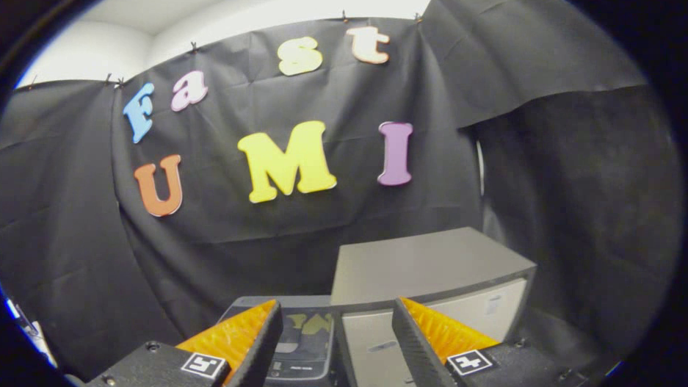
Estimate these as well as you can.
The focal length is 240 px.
> How far does the camera sit from the spot at pixel 318,262? [millimetres] A rough figure will do.
Approximately 978 millimeters.
> If you stretched a string from the spot at pixel 482,189 straight to the spot at pixel 368,236, how long would it be? [millimetres] A rough figure will do.
Roughly 571 millimeters in a straight line.
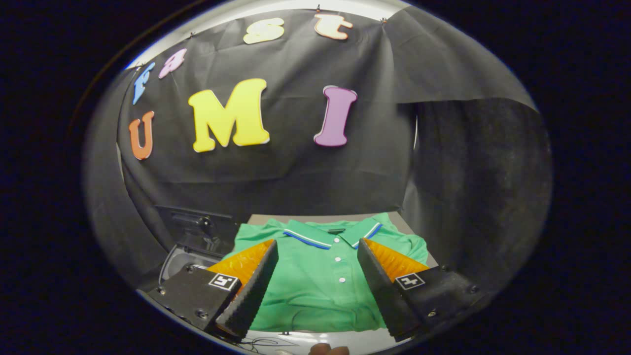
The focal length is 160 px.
> How far does the camera sit from the spot at pixel 240,125? [millimetres] A rough figure will do.
Approximately 552 millimeters.
> If you stretched a string from the spot at pixel 240,125 straight to the spot at pixel 226,250, how long would it be? [millimetres] A rough figure will do.
Roughly 539 millimeters in a straight line.
